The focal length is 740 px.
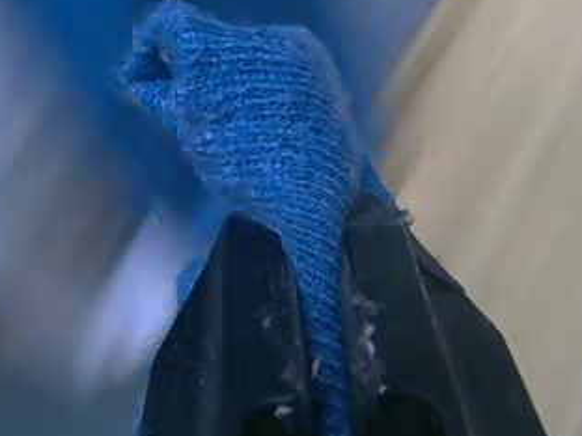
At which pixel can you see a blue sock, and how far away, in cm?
(263, 135), 8.0 cm

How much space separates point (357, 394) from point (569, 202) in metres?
0.172

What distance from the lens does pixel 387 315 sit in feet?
0.217

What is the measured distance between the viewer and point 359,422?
0.206 feet

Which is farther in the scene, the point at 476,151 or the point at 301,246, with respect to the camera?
the point at 476,151

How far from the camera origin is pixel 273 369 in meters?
0.063

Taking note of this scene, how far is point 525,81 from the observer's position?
243 millimetres

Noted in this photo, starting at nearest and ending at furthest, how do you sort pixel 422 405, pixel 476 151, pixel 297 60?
1. pixel 422 405
2. pixel 297 60
3. pixel 476 151

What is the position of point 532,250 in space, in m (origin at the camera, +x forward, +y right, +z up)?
(0.211, 0.069, -0.009)

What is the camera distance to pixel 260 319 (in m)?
0.067

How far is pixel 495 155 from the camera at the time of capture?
230 mm

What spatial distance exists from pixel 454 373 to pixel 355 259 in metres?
0.014

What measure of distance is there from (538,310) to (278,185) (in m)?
0.144

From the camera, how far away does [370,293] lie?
68 millimetres

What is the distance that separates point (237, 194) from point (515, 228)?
0.506ft

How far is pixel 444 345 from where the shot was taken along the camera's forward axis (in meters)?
0.065

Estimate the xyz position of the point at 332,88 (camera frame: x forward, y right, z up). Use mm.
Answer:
(86, 5, 16)
